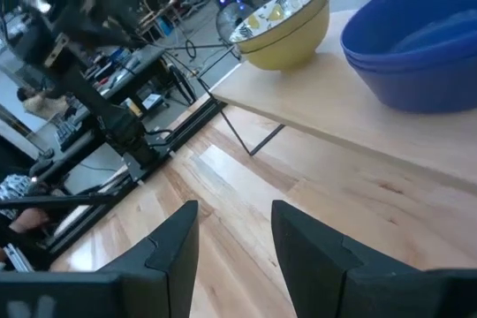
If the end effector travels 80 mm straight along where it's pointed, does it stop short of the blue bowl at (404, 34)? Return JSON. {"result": true}
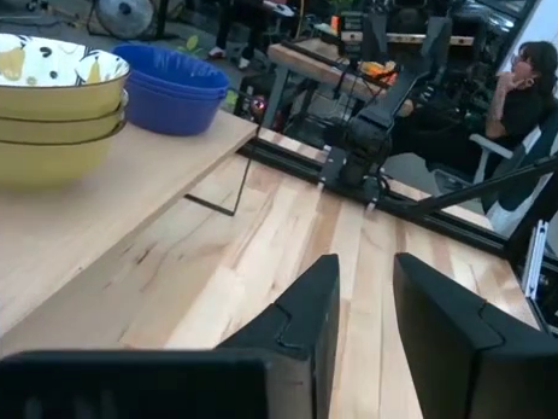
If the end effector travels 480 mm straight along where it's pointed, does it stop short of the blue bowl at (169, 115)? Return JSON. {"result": false}
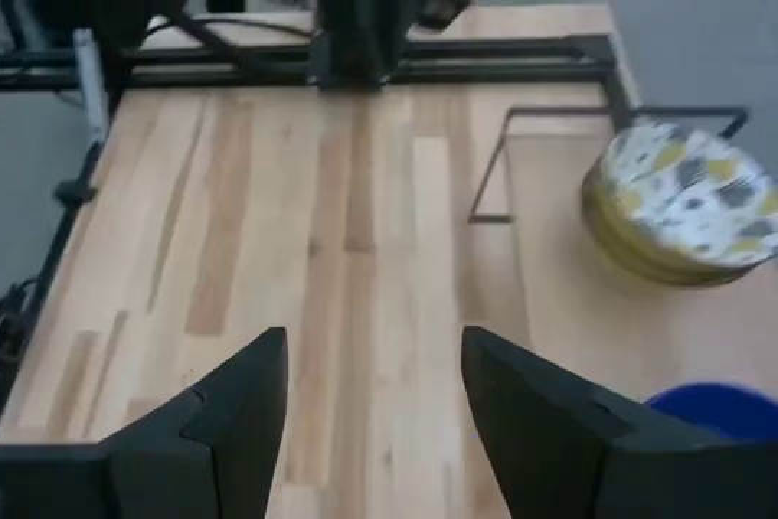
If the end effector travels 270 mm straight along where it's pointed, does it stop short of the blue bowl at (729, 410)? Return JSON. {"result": false}
